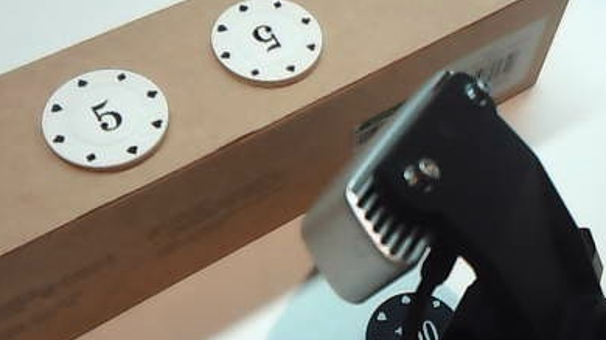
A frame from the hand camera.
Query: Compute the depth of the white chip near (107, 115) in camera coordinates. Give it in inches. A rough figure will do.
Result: 9in
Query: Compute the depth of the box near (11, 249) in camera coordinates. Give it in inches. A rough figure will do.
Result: 8in
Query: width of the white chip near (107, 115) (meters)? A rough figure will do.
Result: 0.04m
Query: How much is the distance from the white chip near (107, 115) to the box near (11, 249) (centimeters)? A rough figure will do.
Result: 5cm
